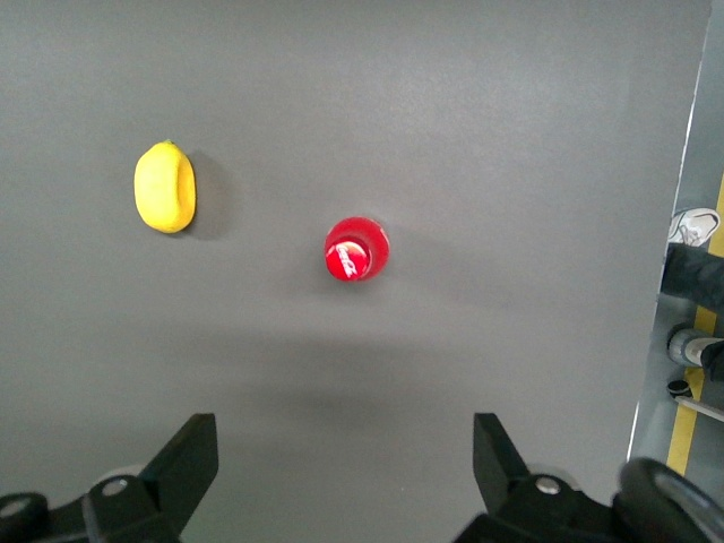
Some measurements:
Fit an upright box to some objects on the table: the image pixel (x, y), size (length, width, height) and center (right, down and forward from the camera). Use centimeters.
- red bottle: [356, 249], [3.9, 3.7, 18.1], [0.2, -2.5, 35.5] cm

